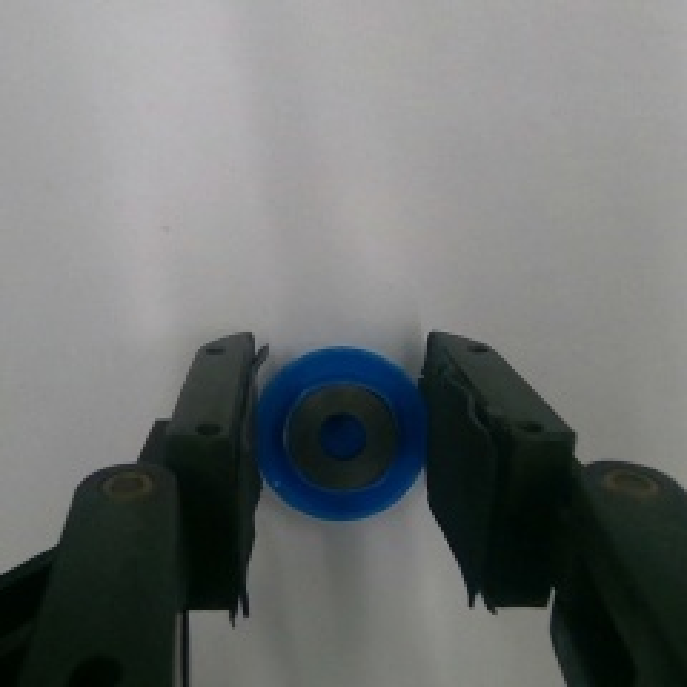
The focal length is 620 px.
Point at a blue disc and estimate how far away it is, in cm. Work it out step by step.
Pixel: (342, 407)
Edge pixels: (342, 347), (342, 519)
Span in the image = 519 - 347 = 172 px
Physical span: about 2.5 cm
Distance from the camera = focal length * physical span / span in the image = 620 * 2.5 / 172 = 9.0 cm
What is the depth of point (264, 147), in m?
0.107
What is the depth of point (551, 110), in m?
0.107
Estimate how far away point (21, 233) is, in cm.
10.8
